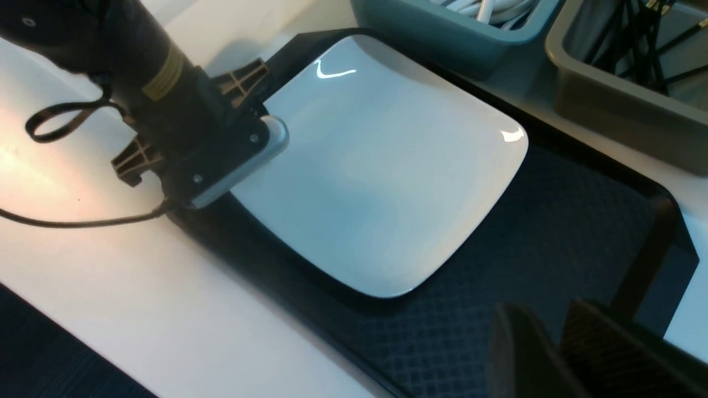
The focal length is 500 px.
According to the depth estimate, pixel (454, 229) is 44.9 cm from the camera.
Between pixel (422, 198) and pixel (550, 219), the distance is 12.0 cm.
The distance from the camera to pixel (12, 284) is 43.8 cm.
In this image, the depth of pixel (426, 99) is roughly 52.2 cm.
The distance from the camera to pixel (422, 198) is 46.8 cm.
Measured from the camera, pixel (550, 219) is 46.7 cm away.
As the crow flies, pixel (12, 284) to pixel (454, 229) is 39.0 cm.
